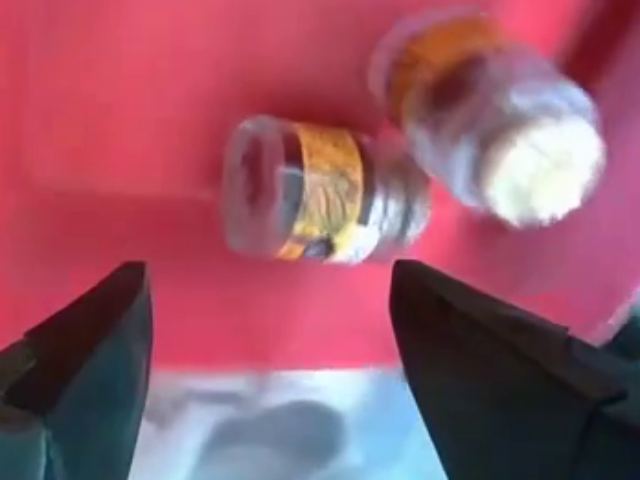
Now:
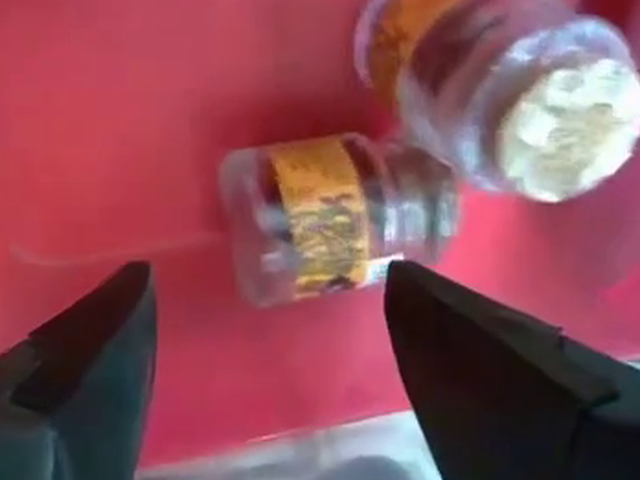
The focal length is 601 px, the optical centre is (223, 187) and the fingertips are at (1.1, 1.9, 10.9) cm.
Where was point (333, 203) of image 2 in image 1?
[344, 175]
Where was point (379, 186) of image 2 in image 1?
[373, 180]
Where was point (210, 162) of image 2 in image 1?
[228, 130]
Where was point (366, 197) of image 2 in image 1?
[364, 184]
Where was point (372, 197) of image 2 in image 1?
[367, 186]
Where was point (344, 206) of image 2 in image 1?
[352, 180]
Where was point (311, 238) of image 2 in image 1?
[317, 197]
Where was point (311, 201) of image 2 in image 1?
[327, 170]
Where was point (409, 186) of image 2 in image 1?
[394, 188]
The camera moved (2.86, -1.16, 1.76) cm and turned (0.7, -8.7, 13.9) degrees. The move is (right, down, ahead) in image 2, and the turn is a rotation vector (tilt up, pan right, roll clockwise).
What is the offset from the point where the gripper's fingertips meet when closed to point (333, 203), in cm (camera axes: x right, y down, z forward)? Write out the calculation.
In image 1: (344, 175)
Lens distortion: small
Corrected for the turn = (344, 175) rotated by (-0.7, 8.7, -13.9) degrees = (436, 141)
Parallax in x = 436 - 333 = 103 px
Pixels from centre = 436 - 223 = 213 px
Depth = (focal length * move right - pixels from centre * move ahead) / parallax = (601 * 2.86 - 213 * 1.76) / 103 = (1718.86 - 374.88) / 103 = 1343.98 / 103 = 13.0 cm
Right of the camera = (x - centre x) * depth / focal length = (333 - 223) * 13.0 / 601 = 2.4 cm
Down from the camera = (y - centre y) * depth / focal length = (203 - 187) * 13.0 / 601 = 0.3 cm
From the fingertips = (right, down, depth) - fingertips = (2.4, 0.3, 13.0) - (1.1, 1.9, 10.9) = (1.3, -1.6, 2.1) cm
Would the fingertips close on that exact spot? no
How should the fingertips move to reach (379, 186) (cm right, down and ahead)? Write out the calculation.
In image 1: (373, 180)
Lens distortion: small
Corrected for the turn = (373, 180) rotated by (-0.7, 8.7, -13.9) degrees = (468, 138)
Parallax in x = 468 - 379 = 89 px
Pixels from centre = 468 - 223 = 245 px
Depth = (focal length * move right - pixels from centre * move ahead) / parallax = (601 * 2.86 - 245 * 1.76) / 89 = (1718.86 - 431.2) / 89 = 1287.66 / 89 = 14.5 cm
Right of the camera = (x - centre x) * depth / focal length = (379 - 223) * 14.5 / 601 = 3.8 cm
Down from the camera = (y - centre y) * depth / focal length = (186 - 187) * 14.5 / 601 = 0.0 cm
From the fingertips = (right, down, depth) - fingertips = (3.8, 0.0, 14.5) - (1.1, 1.9, 10.9) = (2.7, -1.9, 3.6) cm
Would the fingertips close on that exact spot? no
